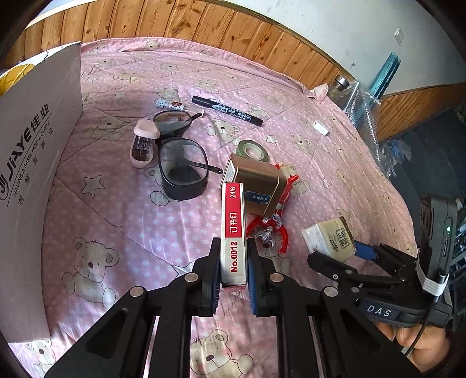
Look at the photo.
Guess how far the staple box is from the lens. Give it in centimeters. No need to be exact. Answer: 10
